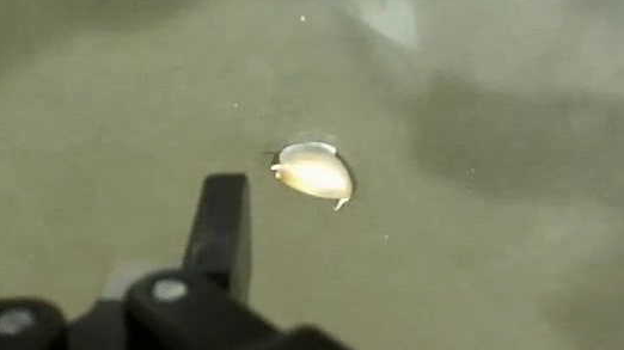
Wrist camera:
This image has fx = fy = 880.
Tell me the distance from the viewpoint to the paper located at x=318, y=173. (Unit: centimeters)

Around 33.5 cm.

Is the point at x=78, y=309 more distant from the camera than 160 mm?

Yes.

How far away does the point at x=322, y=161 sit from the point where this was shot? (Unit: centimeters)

33.3 cm or so.

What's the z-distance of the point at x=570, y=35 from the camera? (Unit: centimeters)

Maybe 29.9 cm.

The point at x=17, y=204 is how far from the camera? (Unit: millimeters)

I'd say 354 mm.

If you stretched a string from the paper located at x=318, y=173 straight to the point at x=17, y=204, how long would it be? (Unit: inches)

Close to 4.8 in.

